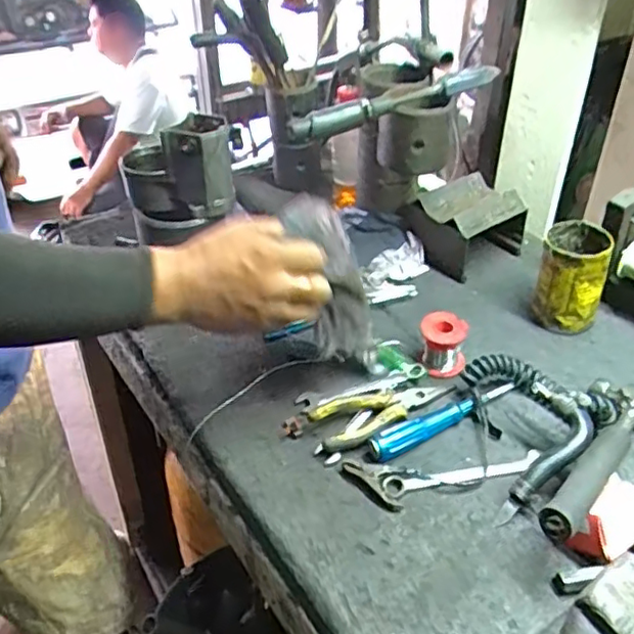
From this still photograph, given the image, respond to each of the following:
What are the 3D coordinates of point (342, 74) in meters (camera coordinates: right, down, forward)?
(0.040, -0.386, 1.038)

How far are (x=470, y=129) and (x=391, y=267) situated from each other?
1.83 m

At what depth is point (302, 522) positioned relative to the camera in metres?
0.59

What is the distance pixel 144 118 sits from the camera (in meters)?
2.57

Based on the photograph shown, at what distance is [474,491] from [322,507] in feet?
0.47

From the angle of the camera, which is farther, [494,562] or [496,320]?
[496,320]

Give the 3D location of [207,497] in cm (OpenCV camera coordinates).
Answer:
(-11.6, 19.0, 68.7)

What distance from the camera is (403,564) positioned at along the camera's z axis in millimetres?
557

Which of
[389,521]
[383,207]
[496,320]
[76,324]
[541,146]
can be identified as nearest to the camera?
[76,324]

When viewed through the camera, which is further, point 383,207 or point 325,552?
point 383,207

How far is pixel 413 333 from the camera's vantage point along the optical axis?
0.83 meters

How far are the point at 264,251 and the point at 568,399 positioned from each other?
12.37 inches

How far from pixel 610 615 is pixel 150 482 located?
129.1cm

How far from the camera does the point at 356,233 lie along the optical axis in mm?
941

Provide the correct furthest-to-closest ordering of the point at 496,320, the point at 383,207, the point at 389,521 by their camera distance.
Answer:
the point at 383,207, the point at 496,320, the point at 389,521

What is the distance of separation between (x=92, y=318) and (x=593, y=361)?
0.56 meters

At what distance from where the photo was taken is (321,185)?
1.11 m

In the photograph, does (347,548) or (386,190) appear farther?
(386,190)

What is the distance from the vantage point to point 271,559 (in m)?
0.59

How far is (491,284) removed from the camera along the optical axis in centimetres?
87.6

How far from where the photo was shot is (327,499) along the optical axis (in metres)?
0.61

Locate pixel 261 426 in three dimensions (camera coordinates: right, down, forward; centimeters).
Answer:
(-5.9, 11.7, 69.4)

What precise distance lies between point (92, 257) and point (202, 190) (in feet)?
0.87
